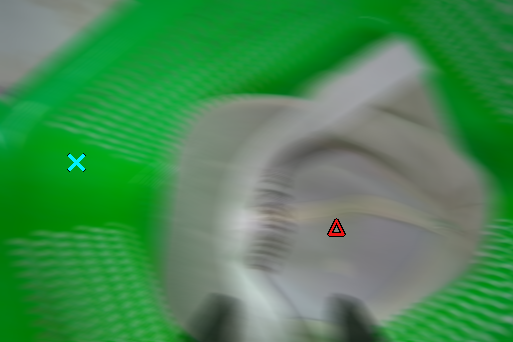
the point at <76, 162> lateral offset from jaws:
15 cm left.
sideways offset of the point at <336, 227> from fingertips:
4 cm right.
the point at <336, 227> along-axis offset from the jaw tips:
5 cm.
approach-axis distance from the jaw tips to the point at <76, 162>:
8 cm.
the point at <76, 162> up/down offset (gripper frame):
3 cm up.
